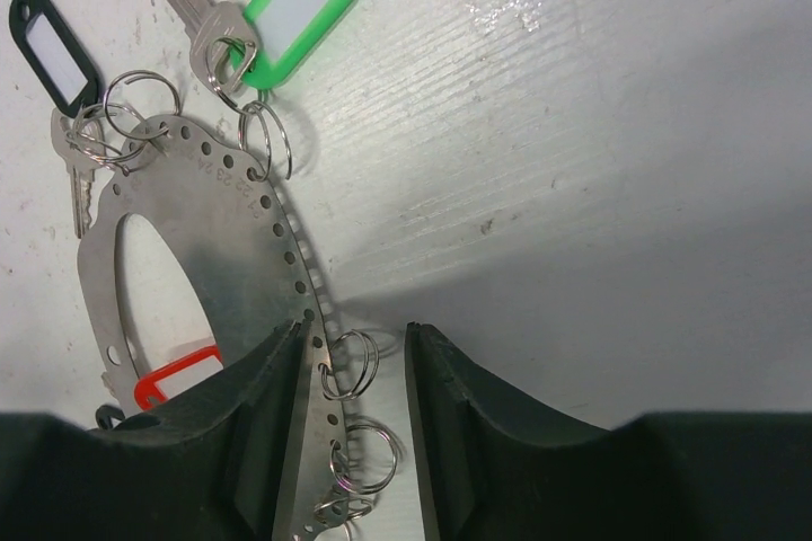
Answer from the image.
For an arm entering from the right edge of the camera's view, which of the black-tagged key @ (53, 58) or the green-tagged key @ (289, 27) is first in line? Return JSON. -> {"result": "the green-tagged key"}
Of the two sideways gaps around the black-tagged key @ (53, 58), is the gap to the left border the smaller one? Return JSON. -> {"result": "yes"}
